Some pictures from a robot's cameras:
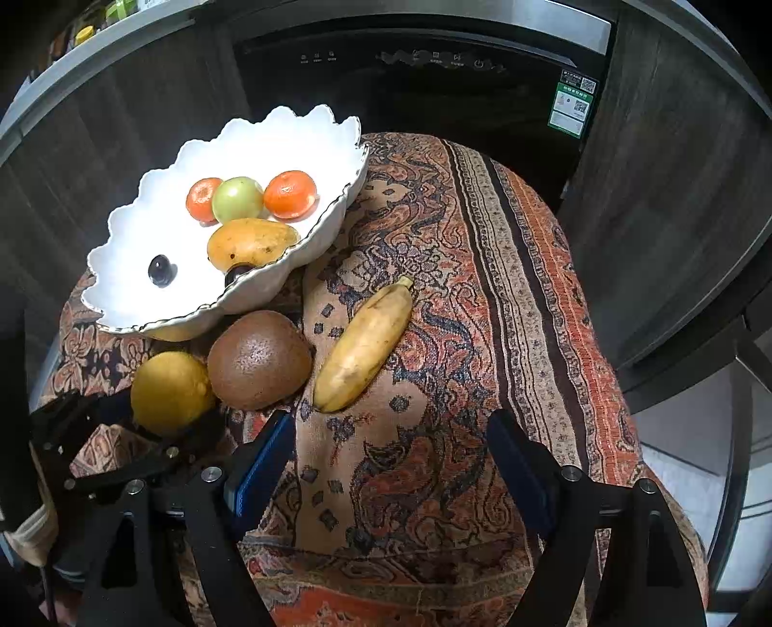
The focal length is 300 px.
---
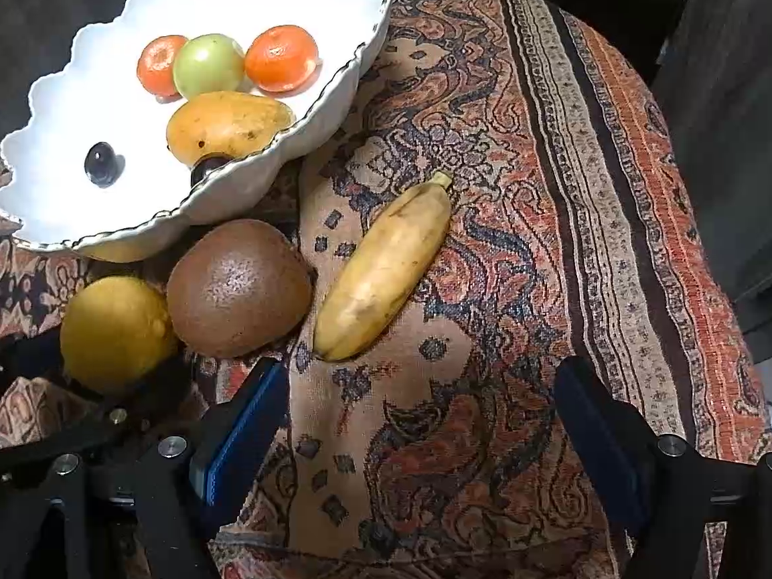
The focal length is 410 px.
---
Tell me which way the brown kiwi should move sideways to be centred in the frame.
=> Right
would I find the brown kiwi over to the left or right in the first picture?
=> Left
